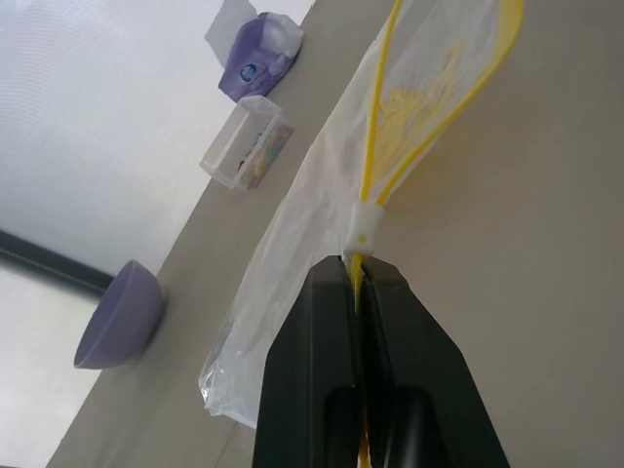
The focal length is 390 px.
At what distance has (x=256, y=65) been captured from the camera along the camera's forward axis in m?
0.555

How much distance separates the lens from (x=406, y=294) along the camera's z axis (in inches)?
2.95

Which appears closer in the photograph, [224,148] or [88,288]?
[224,148]

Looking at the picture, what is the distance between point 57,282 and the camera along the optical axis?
0.721 meters

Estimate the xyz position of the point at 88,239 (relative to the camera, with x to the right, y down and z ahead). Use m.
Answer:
(-0.440, 0.007, 0.749)

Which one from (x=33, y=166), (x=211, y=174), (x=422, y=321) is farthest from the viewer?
(x=33, y=166)

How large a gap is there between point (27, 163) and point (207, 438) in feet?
2.242

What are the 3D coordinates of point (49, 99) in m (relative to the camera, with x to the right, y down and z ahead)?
(-0.473, -0.245, 0.682)

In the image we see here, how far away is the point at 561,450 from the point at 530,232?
0.070 metres

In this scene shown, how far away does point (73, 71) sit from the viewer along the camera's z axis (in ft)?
2.246

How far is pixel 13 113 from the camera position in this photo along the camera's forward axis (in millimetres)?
671

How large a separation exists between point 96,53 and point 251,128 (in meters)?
0.423

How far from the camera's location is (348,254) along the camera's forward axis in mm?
92

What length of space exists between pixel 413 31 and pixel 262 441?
0.146 metres

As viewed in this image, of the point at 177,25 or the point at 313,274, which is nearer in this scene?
the point at 313,274

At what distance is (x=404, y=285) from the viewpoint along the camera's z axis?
0.078m

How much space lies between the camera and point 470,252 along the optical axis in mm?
153

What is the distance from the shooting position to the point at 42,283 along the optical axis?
2.345ft

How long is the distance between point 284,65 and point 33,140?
49.1 centimetres

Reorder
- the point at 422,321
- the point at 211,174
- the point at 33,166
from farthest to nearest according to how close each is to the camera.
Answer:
the point at 33,166, the point at 211,174, the point at 422,321

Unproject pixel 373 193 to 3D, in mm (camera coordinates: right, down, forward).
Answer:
(17, -12, 106)

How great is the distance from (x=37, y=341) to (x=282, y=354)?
845 millimetres
